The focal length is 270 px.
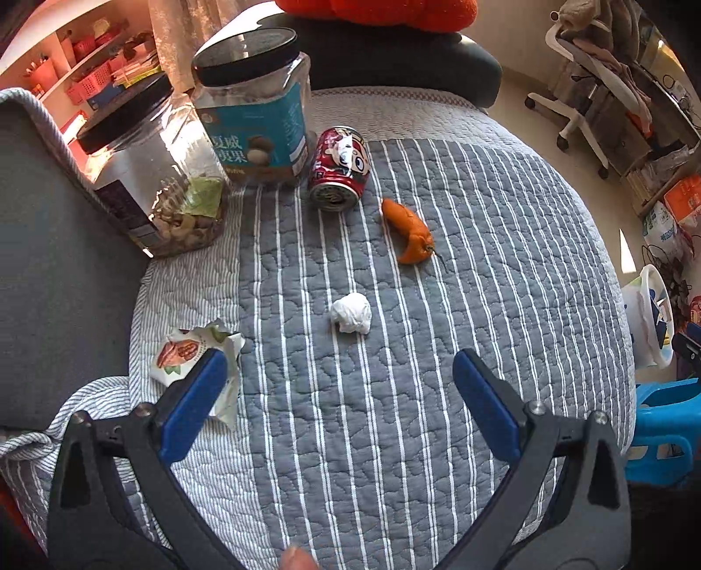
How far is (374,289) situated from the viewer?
0.790 feet

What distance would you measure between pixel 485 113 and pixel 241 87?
1.719 feet

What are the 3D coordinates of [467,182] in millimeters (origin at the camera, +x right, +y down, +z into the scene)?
(157, -114, 289)

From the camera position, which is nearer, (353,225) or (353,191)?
(353,191)

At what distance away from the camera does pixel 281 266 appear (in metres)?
0.245

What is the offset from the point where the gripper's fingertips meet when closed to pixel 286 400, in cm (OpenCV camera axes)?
(-4.2, 6.6, 6.9)

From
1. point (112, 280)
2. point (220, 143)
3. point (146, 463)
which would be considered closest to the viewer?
point (146, 463)

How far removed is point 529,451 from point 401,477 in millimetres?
174

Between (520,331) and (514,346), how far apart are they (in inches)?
0.73

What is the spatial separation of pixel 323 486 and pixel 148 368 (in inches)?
7.25

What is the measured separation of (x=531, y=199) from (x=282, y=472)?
16.65 inches

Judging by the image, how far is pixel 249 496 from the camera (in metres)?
0.160

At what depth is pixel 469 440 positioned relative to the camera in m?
0.184

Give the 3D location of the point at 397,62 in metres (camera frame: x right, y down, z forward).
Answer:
(0.095, -0.344, 0.328)

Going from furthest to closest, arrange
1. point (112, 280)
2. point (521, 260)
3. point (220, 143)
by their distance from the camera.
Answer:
point (521, 260) > point (220, 143) > point (112, 280)

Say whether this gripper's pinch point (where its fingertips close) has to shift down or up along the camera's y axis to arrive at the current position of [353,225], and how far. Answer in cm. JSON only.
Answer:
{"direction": "up", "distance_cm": 8.4}

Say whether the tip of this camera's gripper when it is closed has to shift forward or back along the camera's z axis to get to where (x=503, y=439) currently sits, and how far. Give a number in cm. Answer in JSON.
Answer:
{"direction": "back", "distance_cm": 6.9}

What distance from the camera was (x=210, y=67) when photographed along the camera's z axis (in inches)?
5.57

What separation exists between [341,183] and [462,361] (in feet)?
0.589

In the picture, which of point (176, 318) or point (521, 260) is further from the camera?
point (521, 260)

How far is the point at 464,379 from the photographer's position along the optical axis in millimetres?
96

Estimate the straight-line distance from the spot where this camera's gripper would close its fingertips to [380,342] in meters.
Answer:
0.098

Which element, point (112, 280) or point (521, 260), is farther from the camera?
point (521, 260)

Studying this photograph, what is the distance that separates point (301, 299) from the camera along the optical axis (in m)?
0.233

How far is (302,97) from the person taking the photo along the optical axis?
8.21 inches

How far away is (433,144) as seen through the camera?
11.94 inches

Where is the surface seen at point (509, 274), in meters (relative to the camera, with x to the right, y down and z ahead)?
(0.184, -0.001, 0.248)
